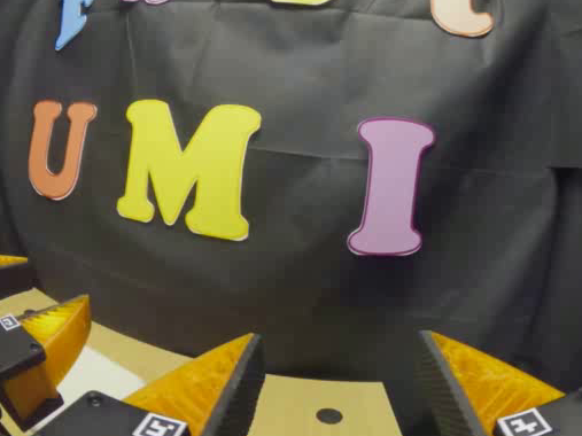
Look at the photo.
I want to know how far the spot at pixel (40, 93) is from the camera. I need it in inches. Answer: 34.4
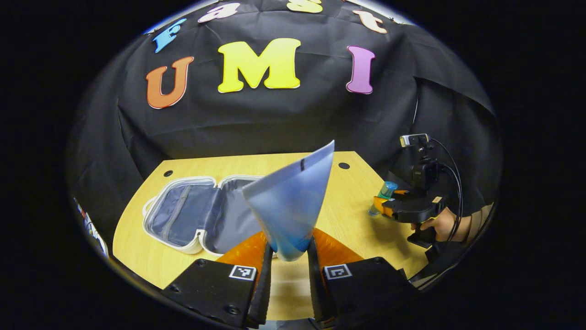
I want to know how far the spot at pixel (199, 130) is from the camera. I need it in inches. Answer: 22.3
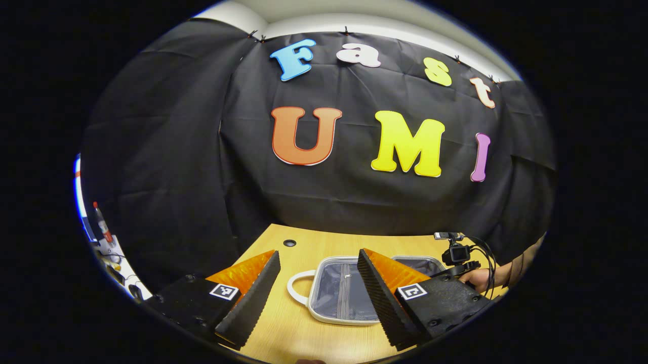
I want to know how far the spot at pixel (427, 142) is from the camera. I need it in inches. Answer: 22.2
